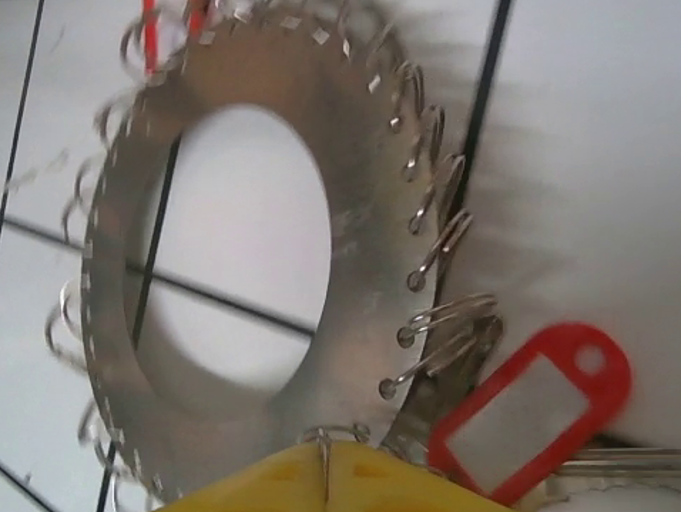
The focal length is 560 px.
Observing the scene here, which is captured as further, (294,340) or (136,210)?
(136,210)

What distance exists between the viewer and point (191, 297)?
177 millimetres

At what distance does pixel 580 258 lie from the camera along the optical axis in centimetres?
12.1

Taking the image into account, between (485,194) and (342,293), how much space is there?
4.1cm

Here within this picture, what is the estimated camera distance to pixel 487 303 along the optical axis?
0.13 metres

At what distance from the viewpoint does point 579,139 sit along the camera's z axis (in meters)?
0.12

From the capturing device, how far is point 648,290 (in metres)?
0.11

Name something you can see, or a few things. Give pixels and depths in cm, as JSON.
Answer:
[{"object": "red oblong tag", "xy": [529, 410], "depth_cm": 12.3}, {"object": "small silvery metal key", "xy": [643, 465], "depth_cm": 11.2}]

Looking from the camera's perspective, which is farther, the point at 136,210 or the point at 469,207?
the point at 136,210

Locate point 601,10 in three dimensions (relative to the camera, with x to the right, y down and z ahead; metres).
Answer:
(0.056, -0.052, 0.123)

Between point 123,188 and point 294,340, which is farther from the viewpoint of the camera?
point 123,188

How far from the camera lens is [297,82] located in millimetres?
151

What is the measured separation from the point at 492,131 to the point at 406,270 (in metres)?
0.04

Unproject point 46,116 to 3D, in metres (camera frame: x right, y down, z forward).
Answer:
(-0.121, -0.057, 0.226)

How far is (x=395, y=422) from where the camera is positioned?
0.13 m

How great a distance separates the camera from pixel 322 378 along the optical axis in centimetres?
13.9

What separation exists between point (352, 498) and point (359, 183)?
0.08 meters

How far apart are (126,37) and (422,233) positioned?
14.3 centimetres
